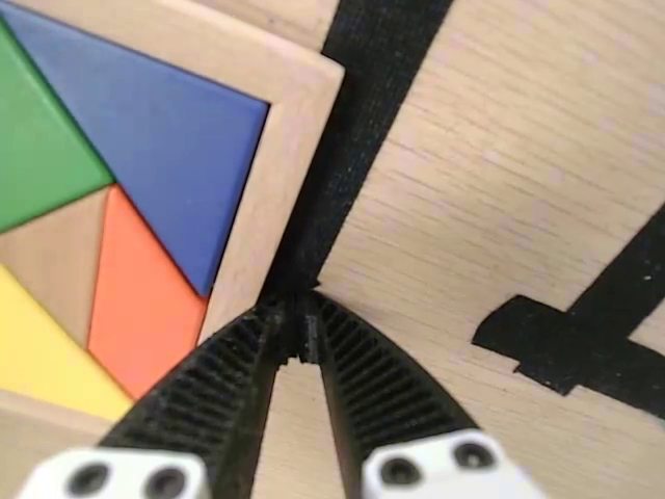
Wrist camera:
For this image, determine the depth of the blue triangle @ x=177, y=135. About 3.5 inches
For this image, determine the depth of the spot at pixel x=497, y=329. About 4.8 inches
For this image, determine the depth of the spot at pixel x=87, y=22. About 3.2 inches
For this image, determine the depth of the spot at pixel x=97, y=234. About 4.0 inches
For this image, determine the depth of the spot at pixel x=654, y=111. About 3.6 inches
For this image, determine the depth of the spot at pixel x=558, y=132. About 3.7 inches
